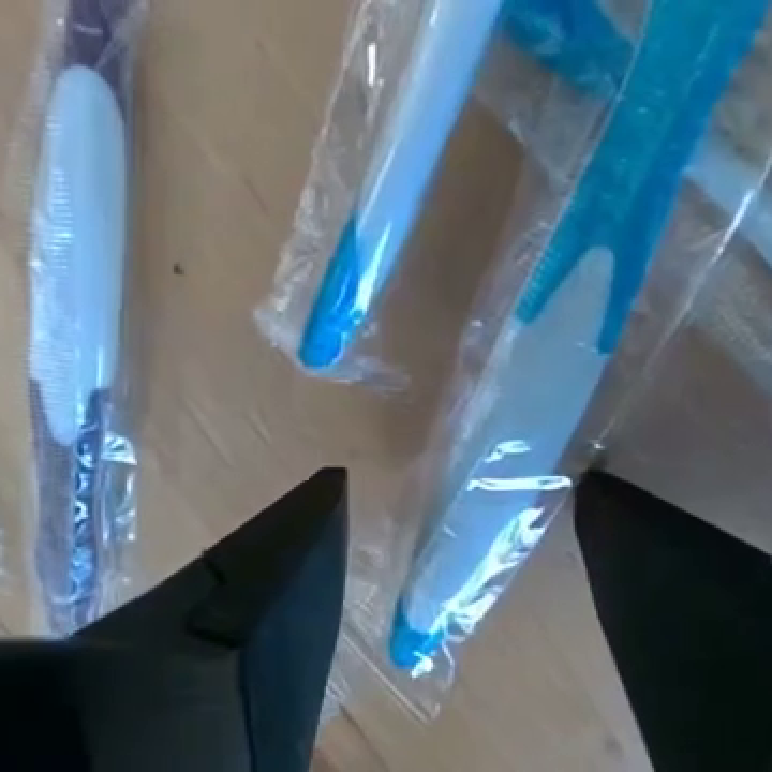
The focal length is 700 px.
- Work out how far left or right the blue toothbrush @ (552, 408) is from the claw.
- Right 0.009 m.
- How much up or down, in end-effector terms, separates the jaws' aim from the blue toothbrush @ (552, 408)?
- Up 0.020 m.
